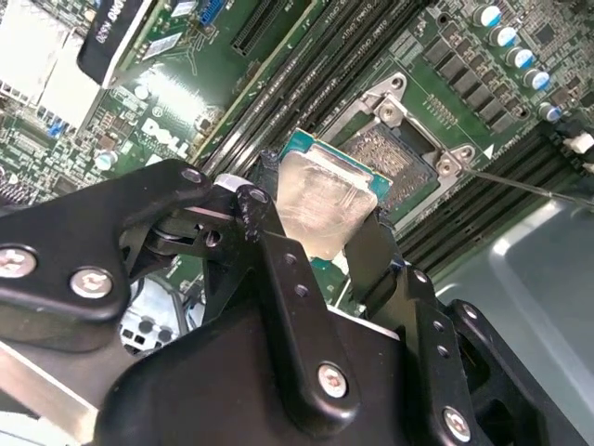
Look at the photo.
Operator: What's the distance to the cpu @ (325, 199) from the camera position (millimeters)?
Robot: The cpu @ (325, 199) sits about 145 mm away.
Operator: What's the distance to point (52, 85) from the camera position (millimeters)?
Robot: Point (52, 85) sits about 171 mm away.
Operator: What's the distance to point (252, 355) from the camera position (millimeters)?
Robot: Point (252, 355) sits about 67 mm away.
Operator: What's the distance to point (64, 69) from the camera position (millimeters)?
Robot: Point (64, 69) sits about 167 mm away.
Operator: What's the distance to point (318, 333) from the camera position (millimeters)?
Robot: Point (318, 333) sits about 70 mm away.
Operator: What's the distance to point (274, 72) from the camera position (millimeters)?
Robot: Point (274, 72) sits about 171 mm away.
